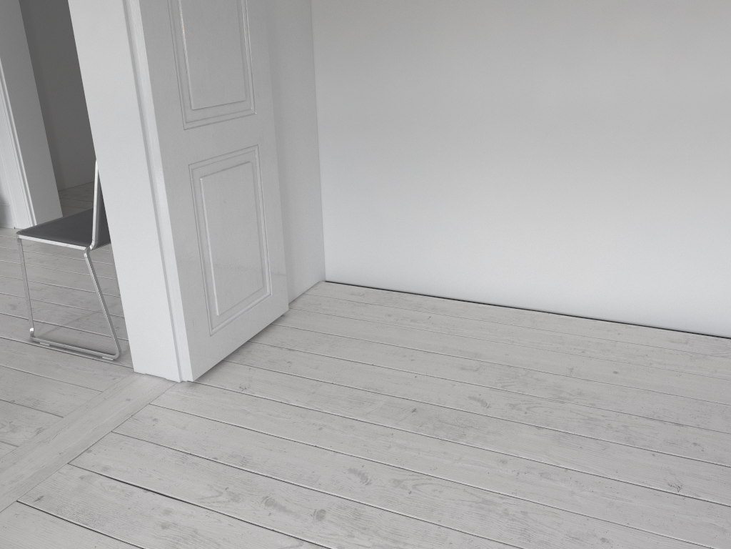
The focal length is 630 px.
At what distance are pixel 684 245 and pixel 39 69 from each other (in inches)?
189

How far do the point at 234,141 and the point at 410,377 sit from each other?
1.06 m

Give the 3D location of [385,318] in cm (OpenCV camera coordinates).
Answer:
(9, 20, 275)

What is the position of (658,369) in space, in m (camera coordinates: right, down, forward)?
(1.05, 0.35, 2.28)

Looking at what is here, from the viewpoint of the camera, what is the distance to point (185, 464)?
1.85 metres

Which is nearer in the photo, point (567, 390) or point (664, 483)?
point (664, 483)

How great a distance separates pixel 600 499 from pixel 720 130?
1.46 metres

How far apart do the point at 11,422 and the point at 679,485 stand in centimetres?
204

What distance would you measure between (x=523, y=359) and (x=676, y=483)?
75 cm

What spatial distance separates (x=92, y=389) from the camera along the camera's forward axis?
227 cm

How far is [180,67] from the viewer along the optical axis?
2000 mm

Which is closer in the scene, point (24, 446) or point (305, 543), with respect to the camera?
point (305, 543)

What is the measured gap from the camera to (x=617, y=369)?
2.28 meters

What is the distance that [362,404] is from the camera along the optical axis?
2114 millimetres

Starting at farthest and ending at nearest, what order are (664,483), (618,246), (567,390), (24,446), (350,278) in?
(350,278)
(618,246)
(567,390)
(24,446)
(664,483)

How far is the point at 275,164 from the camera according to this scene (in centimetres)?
256

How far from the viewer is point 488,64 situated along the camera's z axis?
8.44ft

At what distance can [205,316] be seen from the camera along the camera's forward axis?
2262mm

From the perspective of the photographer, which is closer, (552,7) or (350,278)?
(552,7)

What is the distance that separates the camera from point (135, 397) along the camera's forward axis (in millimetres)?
2192

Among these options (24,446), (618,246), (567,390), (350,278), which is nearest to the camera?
(24,446)

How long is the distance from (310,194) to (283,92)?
20.4 inches

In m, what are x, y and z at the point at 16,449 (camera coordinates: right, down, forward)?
(-1.07, 0.54, 1.94)
